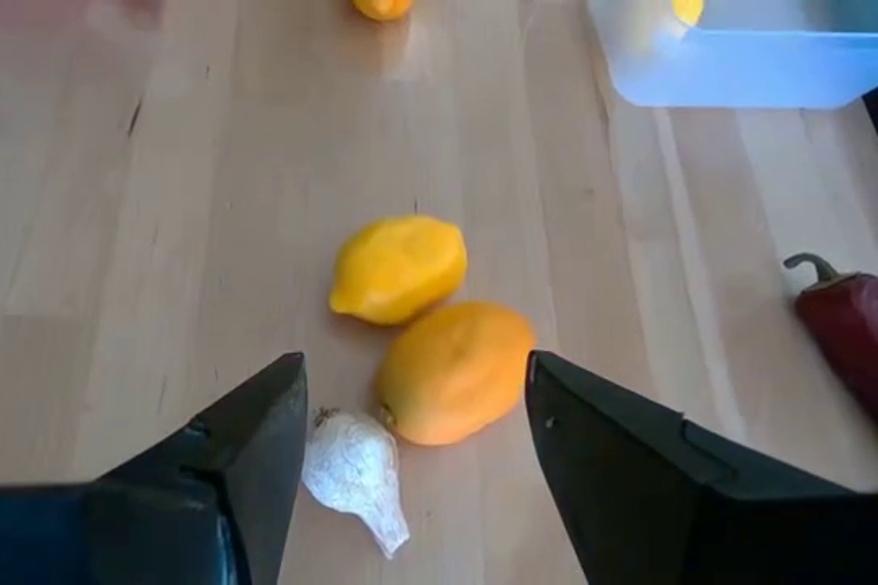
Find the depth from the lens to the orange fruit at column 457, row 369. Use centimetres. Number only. 21.3
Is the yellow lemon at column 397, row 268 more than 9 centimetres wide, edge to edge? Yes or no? No.
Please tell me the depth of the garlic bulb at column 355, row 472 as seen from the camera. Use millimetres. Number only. 210
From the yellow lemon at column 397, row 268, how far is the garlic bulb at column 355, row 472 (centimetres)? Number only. 8.8
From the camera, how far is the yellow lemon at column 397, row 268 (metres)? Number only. 0.237
